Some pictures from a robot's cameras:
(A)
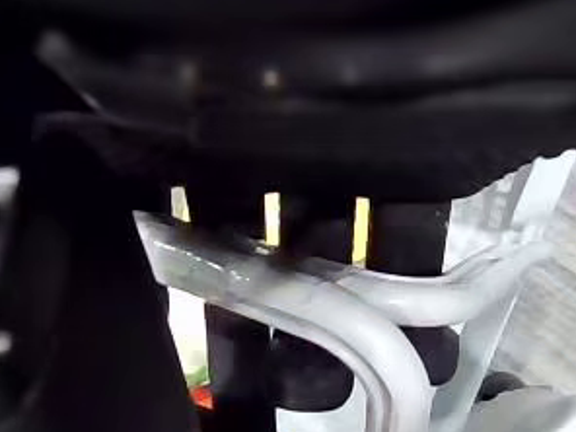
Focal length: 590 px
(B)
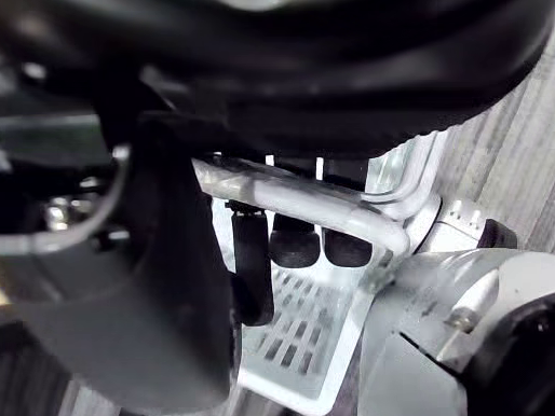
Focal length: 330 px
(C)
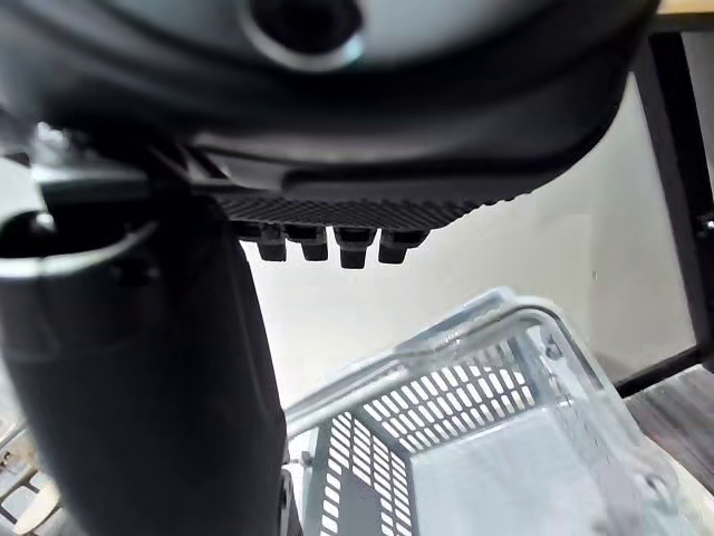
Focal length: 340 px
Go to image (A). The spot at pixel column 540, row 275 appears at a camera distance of 58.6 cm.
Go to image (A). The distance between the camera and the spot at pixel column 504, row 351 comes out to 58.4 cm.
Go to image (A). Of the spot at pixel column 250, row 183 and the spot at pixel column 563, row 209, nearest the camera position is the spot at pixel column 250, row 183.
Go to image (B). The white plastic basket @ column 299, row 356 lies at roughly 29.9 cm from the camera.
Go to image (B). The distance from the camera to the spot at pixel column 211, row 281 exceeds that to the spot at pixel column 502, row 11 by 2.6 cm.
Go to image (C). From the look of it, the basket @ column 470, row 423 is 47.2 cm from the camera.
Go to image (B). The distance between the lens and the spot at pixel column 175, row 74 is 4.8 cm.
